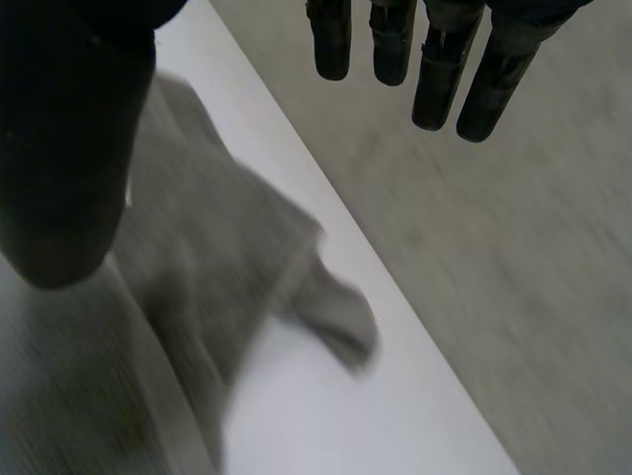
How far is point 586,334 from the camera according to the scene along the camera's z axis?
58.7cm

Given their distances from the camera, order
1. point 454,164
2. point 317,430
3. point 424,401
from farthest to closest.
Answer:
1. point 454,164
2. point 424,401
3. point 317,430

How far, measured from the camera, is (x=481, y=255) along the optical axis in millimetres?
648

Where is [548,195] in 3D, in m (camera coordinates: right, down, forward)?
(0.340, -0.062, 0.600)

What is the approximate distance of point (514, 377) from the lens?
63.4 cm

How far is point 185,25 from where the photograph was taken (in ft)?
2.245

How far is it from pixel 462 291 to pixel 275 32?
1.974ft

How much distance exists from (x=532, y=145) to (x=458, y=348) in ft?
1.097

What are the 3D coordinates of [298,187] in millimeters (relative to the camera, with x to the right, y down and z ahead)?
(-27, -76, 633)

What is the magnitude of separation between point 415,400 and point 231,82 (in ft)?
1.847

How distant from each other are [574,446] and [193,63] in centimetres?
79.7

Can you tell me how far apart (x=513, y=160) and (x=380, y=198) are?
21.6 centimetres

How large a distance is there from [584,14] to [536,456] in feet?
2.120

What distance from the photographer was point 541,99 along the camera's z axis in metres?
0.598

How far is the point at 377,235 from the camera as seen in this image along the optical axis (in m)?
0.727

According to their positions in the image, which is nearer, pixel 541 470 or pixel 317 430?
pixel 317 430

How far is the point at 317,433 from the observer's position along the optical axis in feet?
1.136

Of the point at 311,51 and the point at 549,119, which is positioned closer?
the point at 549,119

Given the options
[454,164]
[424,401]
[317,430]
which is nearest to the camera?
[317,430]

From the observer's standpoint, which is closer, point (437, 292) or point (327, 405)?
point (327, 405)

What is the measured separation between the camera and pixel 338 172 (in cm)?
75.5

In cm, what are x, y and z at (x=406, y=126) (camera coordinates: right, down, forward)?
(15.3, -18.8, 69.4)

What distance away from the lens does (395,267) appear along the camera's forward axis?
2.342 feet
